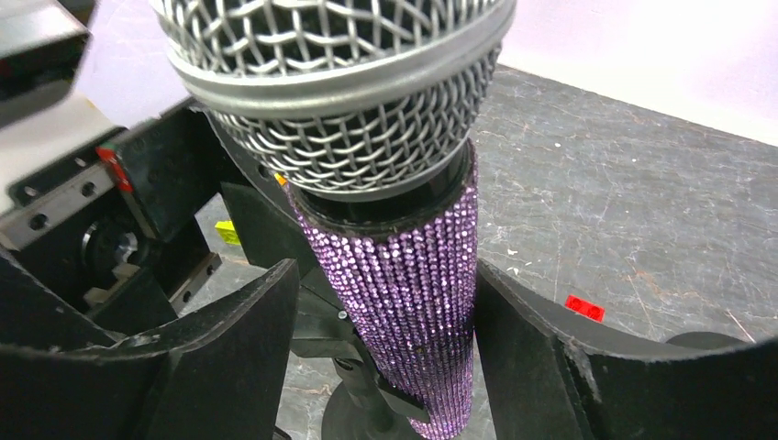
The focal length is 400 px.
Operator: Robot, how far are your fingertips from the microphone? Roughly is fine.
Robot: 4 in
